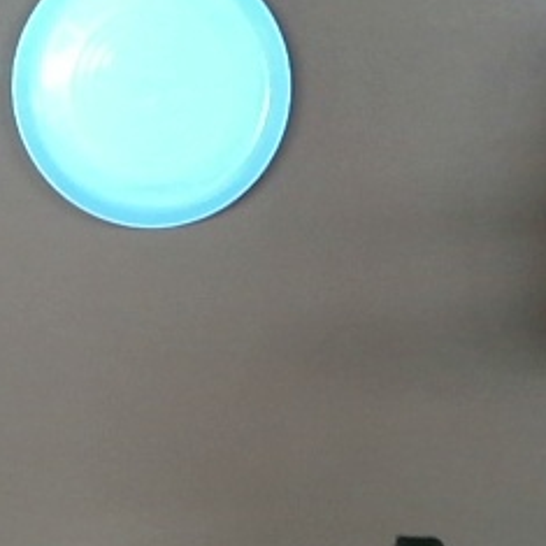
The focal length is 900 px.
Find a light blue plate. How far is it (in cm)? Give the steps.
Position in the image: (154, 63)
Edges: (12, 85), (289, 85)
Size in the image = 289 - 12 = 277 px
Physical size ~ 18.4 cm
Distance = focal length * physical size / size in the image = 900 * 18.4 / 277 = 59.8 cm
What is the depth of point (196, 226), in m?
0.63
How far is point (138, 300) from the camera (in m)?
0.64
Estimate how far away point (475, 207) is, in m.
0.62
